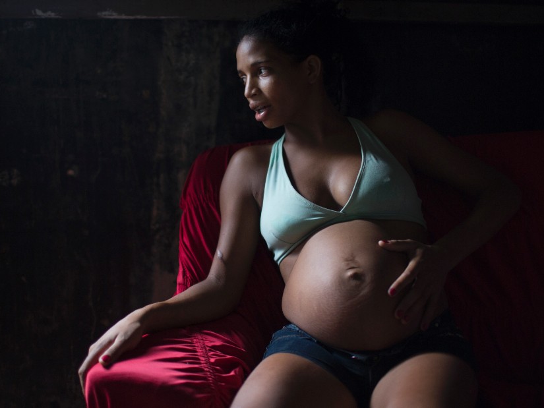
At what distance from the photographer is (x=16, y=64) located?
1925mm

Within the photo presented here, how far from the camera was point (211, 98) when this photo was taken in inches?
80.2

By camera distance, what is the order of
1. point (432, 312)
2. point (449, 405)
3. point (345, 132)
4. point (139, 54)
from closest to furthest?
point (449, 405)
point (432, 312)
point (345, 132)
point (139, 54)

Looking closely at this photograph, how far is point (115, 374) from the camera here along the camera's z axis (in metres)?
1.17

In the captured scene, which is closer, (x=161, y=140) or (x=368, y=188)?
(x=368, y=188)

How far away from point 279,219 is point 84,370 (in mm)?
609

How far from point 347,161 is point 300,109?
23 centimetres

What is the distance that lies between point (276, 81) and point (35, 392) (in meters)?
1.53

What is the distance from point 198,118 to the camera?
2.05 metres

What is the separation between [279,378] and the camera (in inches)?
46.9

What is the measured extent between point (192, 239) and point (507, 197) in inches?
36.3

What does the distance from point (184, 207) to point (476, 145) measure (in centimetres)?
96

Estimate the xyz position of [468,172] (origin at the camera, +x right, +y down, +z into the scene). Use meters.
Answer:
(0.56, -0.09, 1.59)

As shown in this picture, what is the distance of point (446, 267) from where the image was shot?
1396mm

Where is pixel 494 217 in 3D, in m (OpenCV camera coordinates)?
(0.60, 0.04, 1.49)

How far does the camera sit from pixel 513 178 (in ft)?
5.65

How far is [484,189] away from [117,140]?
4.18ft

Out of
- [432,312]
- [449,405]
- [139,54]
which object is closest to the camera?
[449,405]

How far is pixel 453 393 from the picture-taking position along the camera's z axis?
115 centimetres

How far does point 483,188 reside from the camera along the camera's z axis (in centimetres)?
157

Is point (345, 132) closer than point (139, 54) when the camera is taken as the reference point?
Yes

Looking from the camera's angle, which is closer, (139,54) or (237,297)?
(237,297)

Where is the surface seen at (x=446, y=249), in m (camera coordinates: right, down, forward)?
(0.44, 0.12, 1.41)
